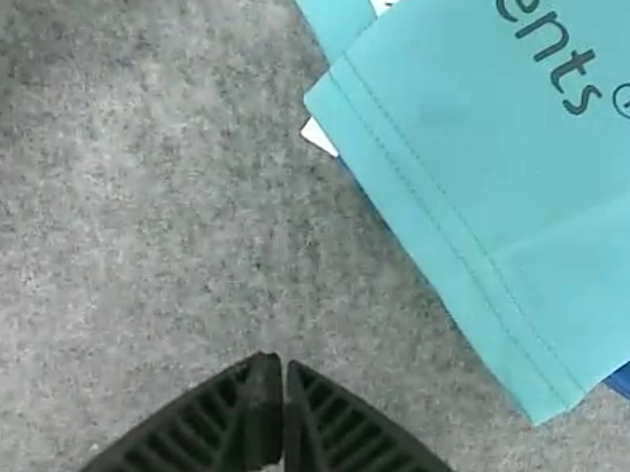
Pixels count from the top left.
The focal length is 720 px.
i need the depth for the surface at <34, 347>
(Unit: mm) A rough figure will do. Tell me briefly.
Answer: 254 millimetres or so.
From the camera's point of view, is the surface at <76, 71> more than 100 millimetres away? Write 1 for yes and 0 for no.
Answer: 1
At what distance from the camera does the surface at <526, 464> appear? (Unit: mm) A rough figure will do. Tell me briefly.
Answer: 276 millimetres from the camera.
